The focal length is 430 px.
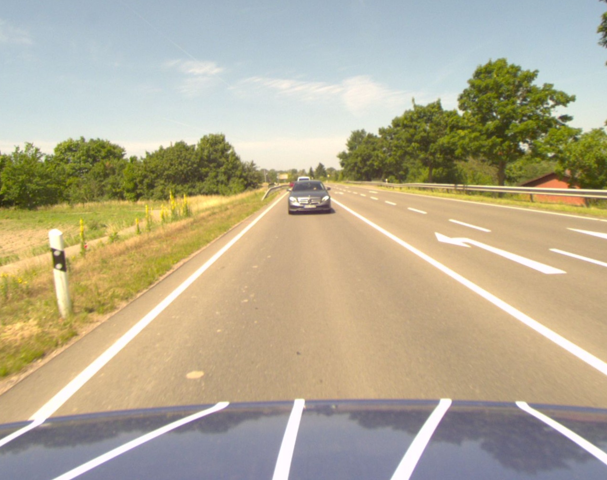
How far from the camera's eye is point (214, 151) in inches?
2070

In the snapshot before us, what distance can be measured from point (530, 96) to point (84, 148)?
62310 millimetres

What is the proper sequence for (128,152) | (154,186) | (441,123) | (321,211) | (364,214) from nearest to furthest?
1. (364,214)
2. (321,211)
3. (441,123)
4. (154,186)
5. (128,152)

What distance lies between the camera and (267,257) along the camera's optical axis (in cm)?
928

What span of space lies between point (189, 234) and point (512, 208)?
13666 mm

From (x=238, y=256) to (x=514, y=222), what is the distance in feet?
30.2

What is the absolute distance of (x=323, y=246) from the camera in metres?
10.5

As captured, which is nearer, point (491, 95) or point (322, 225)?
point (322, 225)

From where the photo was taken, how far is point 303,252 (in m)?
9.73

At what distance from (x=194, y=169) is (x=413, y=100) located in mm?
27782

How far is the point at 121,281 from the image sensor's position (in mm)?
7459

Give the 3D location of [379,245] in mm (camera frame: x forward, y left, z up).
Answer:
(10279, -1789, -103)

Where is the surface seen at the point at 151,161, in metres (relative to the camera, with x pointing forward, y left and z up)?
(50.59, 18.16, 9.46)

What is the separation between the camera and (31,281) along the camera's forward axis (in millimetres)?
8245

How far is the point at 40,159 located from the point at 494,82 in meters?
52.0

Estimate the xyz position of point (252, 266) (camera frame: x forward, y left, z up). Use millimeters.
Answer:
(8479, 986, -481)

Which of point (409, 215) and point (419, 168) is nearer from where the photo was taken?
point (409, 215)

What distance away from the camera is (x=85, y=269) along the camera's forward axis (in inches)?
351

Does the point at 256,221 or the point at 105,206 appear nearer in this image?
the point at 256,221

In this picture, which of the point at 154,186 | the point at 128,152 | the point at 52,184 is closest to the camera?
the point at 154,186

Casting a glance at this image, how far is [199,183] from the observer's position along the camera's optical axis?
50.6 m

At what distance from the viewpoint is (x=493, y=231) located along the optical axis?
1203 centimetres

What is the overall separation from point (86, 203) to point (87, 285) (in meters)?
50.3
